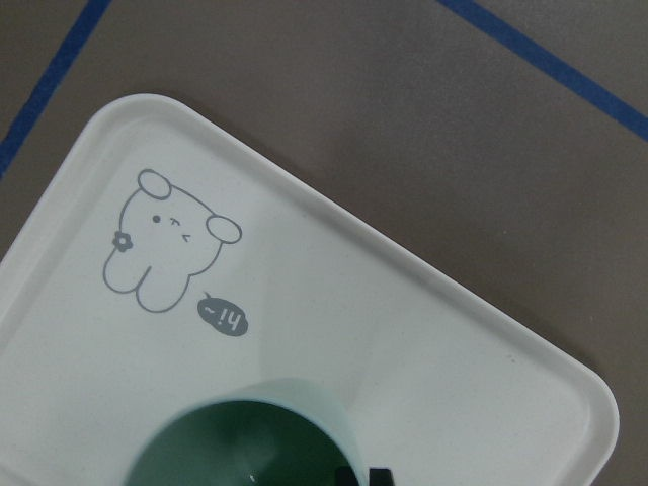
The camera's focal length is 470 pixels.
range to the spot at (85, 131) (centimeters) = 22.1
the spot at (229, 25) z-depth (centimeters) = 22.5
the spot at (615, 313) camera depth (centimeters) = 24.0
the spot at (614, 94) distance from lens (centimeters) = 23.1
3D distance between the spot at (576, 356) and the spot at (504, 339) (centimeters) = 4.1
the spot at (504, 339) depth from viewpoint (centimeters) = 23.6
the spot at (576, 356) depth (from camera) (centimeters) = 24.1
